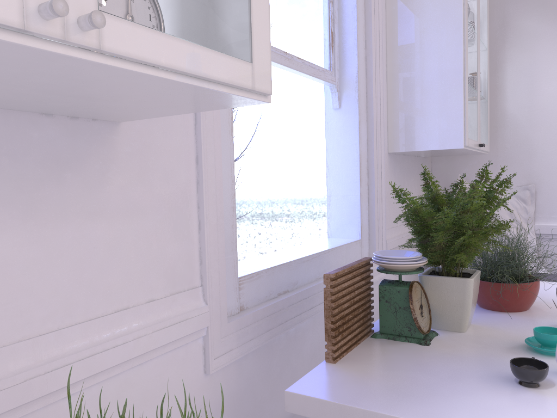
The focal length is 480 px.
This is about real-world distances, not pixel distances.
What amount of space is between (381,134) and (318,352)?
117 centimetres

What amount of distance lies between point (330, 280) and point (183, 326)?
1.27 feet

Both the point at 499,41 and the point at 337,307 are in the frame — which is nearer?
the point at 337,307

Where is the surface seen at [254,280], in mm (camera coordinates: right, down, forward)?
(-77, 230, 1563)

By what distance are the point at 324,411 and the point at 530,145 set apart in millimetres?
2650

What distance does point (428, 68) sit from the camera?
2.45 m

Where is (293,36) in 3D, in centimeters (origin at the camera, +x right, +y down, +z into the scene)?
(6, -71, 200)

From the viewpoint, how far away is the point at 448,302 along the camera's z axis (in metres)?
1.47

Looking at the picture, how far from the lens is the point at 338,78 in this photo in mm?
2353

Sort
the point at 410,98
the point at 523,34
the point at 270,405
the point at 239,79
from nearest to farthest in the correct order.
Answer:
the point at 239,79, the point at 270,405, the point at 410,98, the point at 523,34

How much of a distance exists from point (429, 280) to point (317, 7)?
136 cm

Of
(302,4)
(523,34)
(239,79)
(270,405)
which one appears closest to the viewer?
(239,79)

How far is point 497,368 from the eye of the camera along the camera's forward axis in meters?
1.20

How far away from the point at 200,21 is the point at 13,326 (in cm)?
62

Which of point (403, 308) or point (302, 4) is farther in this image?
point (302, 4)

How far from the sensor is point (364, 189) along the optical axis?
2389 mm

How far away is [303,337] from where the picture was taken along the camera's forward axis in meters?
1.77

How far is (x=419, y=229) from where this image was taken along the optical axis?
1493mm

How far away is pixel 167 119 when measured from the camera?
1172mm

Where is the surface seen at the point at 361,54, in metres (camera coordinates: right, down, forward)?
(0.40, -0.75, 2.35)

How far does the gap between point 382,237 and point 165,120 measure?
5.25 feet

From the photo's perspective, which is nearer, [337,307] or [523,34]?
[337,307]

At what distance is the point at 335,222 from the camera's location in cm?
242
